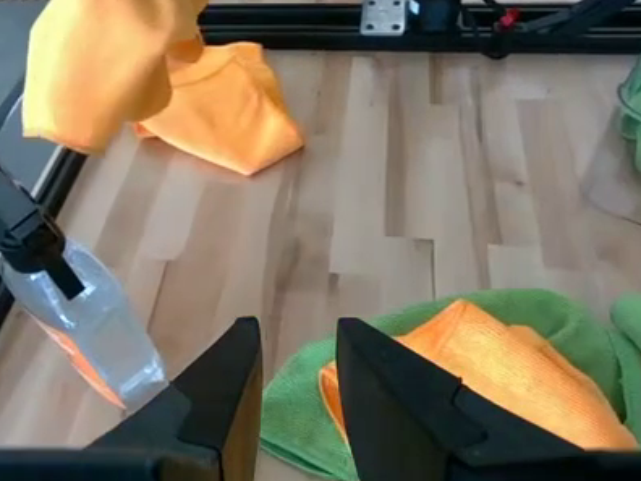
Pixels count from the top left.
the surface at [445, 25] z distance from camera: 63.0 centimeters
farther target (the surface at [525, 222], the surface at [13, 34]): the surface at [13, 34]
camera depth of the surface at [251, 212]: 49.6 centimeters
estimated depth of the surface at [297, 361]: 38.0 centimeters
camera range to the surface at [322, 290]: 44.5 centimeters
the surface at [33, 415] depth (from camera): 37.4 centimeters
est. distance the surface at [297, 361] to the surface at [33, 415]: 20.8 centimeters
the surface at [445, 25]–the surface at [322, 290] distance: 37.2 centimeters
